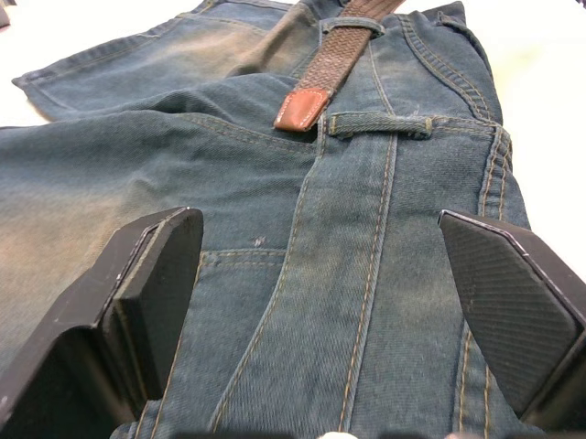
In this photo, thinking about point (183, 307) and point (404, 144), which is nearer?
point (183, 307)

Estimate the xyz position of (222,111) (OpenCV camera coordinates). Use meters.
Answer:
(-0.050, -0.077, 0.259)

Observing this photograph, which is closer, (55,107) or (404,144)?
(404,144)

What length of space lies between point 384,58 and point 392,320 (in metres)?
0.217

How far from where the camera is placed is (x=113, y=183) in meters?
0.239

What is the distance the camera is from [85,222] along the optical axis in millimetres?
225

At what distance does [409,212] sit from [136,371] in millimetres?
154

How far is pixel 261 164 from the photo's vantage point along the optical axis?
0.231 metres

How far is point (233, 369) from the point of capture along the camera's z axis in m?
0.149

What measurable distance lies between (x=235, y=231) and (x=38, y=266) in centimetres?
12.2

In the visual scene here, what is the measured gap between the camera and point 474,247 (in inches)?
3.35

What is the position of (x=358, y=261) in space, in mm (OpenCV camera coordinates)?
(33, 21, 177)

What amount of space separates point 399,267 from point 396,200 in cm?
3.9

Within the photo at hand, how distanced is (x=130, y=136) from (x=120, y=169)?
0.024 metres

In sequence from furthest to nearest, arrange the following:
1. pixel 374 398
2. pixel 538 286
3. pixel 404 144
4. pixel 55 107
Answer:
1. pixel 55 107
2. pixel 404 144
3. pixel 374 398
4. pixel 538 286

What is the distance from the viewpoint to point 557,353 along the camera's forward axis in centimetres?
6.0

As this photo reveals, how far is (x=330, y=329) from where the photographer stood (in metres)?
0.156

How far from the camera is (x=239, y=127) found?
0.248m

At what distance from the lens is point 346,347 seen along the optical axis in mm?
151

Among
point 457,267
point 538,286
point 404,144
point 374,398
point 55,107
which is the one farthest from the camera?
point 55,107

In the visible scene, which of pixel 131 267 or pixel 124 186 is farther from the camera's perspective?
pixel 124 186

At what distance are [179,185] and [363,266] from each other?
12.6cm

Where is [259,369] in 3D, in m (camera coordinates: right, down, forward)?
(-0.013, 0.062, 0.148)
